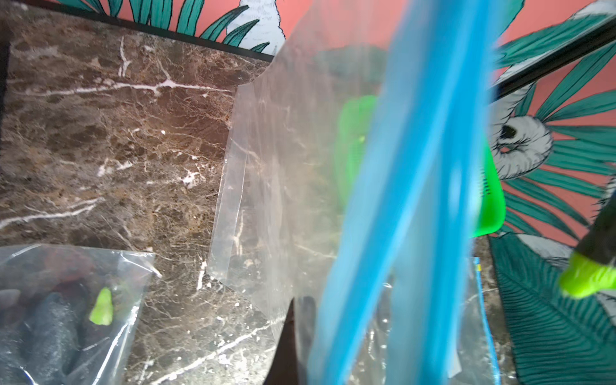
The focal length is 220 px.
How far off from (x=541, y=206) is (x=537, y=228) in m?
0.054

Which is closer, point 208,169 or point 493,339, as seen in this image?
point 208,169

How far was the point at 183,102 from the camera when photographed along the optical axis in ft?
1.238

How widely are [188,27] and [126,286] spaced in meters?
0.440

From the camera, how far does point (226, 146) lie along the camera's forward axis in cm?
38.6

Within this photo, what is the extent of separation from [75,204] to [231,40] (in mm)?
389

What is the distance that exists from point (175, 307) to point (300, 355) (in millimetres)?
330

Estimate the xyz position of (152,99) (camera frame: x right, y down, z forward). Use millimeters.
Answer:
(-250, -136, 361)

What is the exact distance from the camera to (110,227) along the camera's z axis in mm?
307

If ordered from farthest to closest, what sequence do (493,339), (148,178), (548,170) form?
(548,170)
(493,339)
(148,178)

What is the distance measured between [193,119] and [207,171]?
0.091 m

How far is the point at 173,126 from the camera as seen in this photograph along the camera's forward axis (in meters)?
0.363

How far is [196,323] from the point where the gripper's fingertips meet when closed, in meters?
0.305

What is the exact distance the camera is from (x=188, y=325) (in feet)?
1.032

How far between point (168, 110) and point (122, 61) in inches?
4.10

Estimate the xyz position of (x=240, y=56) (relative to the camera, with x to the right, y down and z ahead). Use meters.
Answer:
(-0.123, -0.244, 0.433)

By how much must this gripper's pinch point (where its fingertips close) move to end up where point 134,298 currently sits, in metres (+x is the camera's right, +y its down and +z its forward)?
(-0.230, 0.094, 0.200)

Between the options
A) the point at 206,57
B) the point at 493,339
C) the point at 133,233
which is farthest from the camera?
the point at 493,339

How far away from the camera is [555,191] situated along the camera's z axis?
1.702 feet

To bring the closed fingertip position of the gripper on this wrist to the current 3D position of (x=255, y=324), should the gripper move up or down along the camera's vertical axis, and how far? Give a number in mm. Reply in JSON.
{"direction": "down", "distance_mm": 155}

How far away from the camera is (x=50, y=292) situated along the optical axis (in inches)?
9.94

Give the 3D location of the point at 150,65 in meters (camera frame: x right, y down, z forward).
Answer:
(-0.262, -0.195, 0.371)

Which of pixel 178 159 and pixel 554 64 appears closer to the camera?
pixel 178 159

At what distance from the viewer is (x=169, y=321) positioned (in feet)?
1.011

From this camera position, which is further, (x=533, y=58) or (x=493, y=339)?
(x=533, y=58)

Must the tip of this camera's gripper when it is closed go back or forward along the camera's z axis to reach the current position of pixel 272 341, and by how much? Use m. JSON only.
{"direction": "forward", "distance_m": 0.250}

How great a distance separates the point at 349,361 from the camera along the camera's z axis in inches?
2.56
